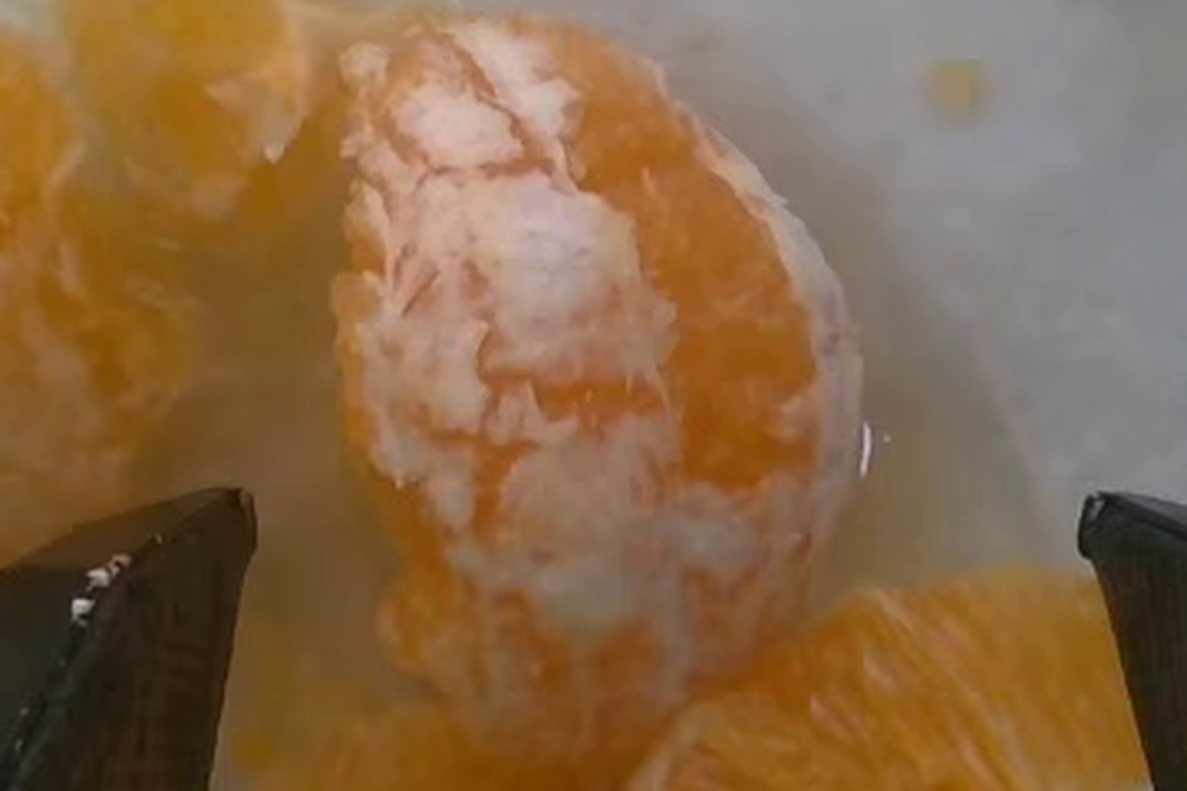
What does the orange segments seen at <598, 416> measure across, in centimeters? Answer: About 3.8 cm
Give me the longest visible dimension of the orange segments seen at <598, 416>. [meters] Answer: About 0.054 m
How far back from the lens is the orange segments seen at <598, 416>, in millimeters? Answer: About 88 mm
